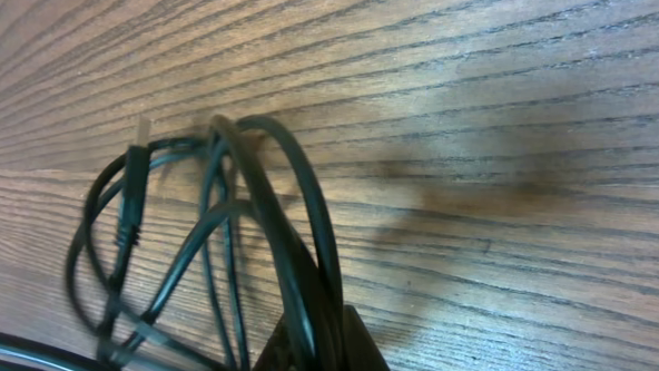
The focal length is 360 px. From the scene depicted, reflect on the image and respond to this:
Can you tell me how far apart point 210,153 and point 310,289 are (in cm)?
10.4

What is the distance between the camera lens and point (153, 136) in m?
0.180

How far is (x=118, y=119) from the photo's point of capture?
0.189m

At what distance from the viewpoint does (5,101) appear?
0.235 metres

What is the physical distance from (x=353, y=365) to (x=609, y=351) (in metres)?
0.096

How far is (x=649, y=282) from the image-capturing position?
0.101 metres

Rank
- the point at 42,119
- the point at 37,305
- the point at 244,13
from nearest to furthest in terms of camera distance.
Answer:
the point at 244,13
the point at 42,119
the point at 37,305

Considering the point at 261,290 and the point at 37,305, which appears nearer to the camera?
the point at 261,290

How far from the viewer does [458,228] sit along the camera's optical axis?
122mm

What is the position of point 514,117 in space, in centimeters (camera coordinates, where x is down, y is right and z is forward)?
(-2.1, 5.7, 10.9)

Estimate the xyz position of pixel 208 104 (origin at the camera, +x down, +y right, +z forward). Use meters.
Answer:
(-0.036, -0.053, 0.161)

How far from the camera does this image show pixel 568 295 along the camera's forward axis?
111mm

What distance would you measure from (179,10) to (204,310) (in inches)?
5.66

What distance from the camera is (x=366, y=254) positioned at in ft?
0.456

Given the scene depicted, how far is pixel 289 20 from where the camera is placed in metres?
0.136

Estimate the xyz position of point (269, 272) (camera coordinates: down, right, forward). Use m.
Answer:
(0.039, -0.027, 0.162)

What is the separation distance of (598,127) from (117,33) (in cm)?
20.6

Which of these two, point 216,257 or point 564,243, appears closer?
point 564,243

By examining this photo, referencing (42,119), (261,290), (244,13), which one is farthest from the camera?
(42,119)

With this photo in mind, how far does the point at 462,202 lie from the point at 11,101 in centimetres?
27.8

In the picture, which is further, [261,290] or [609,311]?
[261,290]

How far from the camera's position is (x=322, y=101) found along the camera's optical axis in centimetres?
13.6
